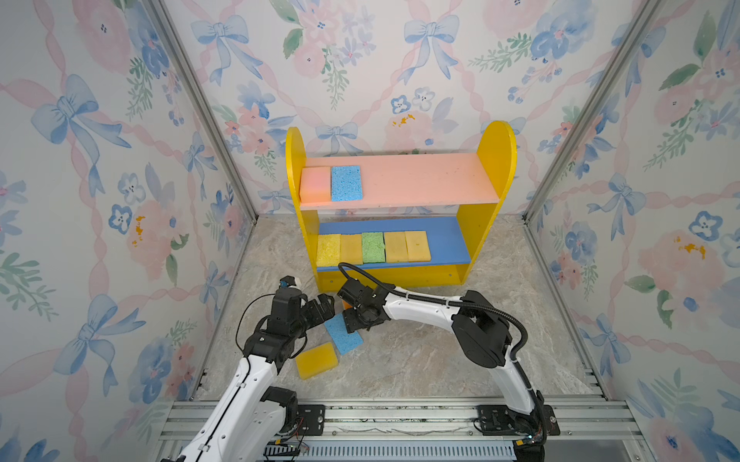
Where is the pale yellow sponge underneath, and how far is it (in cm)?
(396, 249), 91.9 cm
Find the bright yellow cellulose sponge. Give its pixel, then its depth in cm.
(328, 245), 93.1 cm
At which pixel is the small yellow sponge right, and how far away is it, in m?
(417, 247), 0.923 m
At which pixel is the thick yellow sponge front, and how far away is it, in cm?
(310, 362), 83.1 cm
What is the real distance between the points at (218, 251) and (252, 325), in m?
0.29
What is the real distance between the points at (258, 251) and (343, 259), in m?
0.42
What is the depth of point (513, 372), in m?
0.58
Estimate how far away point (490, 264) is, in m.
1.08
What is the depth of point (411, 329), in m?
0.92
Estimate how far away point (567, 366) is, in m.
0.85
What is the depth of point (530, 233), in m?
1.23
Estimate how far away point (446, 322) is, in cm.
55.2
